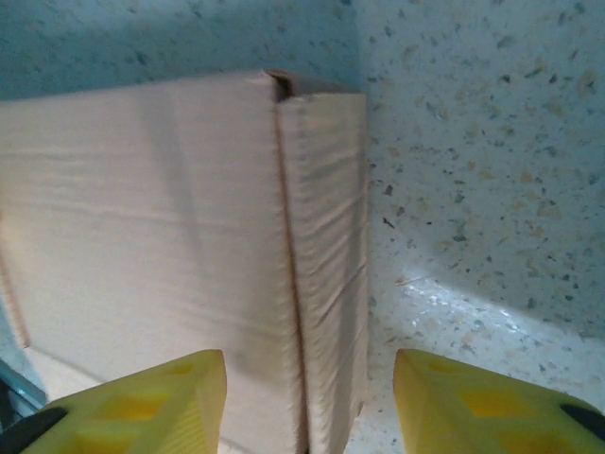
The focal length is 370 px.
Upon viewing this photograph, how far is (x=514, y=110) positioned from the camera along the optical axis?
90 millimetres

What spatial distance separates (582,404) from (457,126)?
0.220ft

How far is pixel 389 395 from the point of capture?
13.5 centimetres

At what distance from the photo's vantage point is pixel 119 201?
104 mm

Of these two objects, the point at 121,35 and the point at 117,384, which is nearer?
the point at 117,384

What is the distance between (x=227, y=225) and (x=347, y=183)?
0.107 ft

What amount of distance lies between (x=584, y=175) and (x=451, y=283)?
44mm

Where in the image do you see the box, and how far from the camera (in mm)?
(142,208), 100 mm

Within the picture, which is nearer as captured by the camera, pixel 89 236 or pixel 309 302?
pixel 309 302

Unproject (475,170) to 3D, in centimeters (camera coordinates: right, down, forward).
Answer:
(4.6, -1.6, 9.8)

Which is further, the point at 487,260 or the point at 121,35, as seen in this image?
the point at 121,35

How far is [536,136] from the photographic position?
0.090 metres

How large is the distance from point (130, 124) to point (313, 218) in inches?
2.08

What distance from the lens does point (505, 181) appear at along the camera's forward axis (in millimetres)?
96

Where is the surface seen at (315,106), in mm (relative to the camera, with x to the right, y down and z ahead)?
(2, -25, 73)

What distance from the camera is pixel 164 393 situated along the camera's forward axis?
7.0 cm

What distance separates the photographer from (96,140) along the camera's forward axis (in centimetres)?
10.1

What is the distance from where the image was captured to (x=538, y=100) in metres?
0.087
